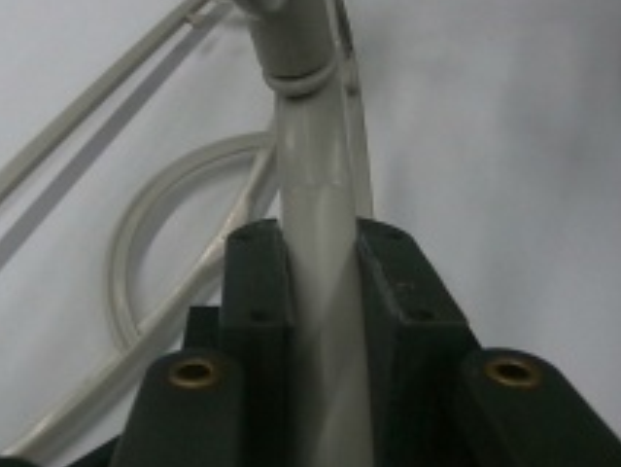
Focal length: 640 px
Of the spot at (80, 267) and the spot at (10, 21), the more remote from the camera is the spot at (10, 21).
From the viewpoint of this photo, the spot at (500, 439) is 6 cm away.
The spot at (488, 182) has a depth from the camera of 29 cm.
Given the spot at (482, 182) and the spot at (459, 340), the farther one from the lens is the spot at (482, 182).
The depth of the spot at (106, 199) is 28 cm.
